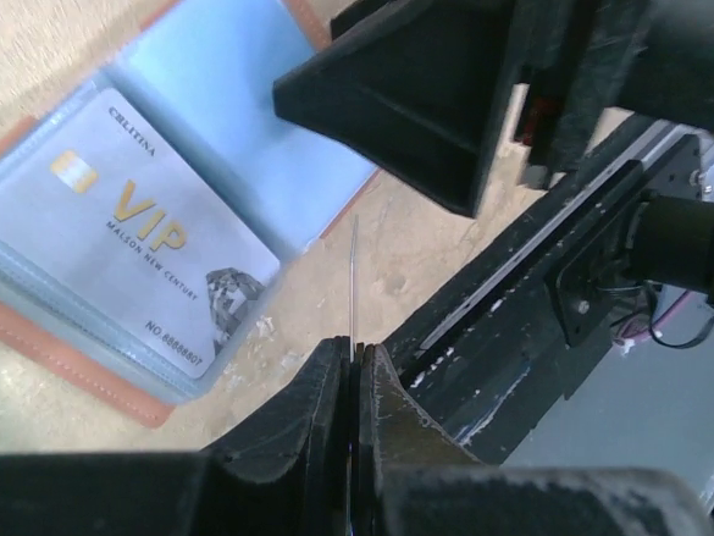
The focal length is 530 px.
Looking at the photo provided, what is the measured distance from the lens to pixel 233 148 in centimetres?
18.7

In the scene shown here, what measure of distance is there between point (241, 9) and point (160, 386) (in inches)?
5.18

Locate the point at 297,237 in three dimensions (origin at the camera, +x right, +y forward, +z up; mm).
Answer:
(-24, 213, 12)

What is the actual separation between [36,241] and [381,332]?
166 millimetres

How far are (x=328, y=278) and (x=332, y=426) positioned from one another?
0.154 metres

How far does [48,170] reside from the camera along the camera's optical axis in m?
0.151

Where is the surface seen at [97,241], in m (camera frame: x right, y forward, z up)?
(-0.078, 0.161, 0.008)

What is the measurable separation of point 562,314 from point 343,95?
25.2 centimetres

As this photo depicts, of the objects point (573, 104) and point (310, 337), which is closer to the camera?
point (573, 104)

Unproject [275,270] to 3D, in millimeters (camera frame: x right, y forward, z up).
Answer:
(-32, 206, -1)

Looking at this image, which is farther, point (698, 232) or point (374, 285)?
point (698, 232)

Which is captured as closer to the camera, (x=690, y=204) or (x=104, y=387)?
(x=104, y=387)

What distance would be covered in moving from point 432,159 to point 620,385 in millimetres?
373

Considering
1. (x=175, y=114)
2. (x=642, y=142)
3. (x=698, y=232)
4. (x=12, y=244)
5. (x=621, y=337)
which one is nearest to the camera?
(x=12, y=244)

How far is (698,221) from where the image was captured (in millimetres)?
330

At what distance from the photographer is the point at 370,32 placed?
14.3 cm

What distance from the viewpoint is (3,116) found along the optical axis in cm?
16.0

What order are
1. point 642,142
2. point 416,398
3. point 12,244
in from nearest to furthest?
point 12,244 → point 416,398 → point 642,142

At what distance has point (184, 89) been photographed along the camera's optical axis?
172 mm

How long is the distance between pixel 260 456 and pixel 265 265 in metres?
0.136

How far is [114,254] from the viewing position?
0.540 feet

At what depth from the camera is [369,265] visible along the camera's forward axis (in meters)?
0.257

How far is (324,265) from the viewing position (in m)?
0.241
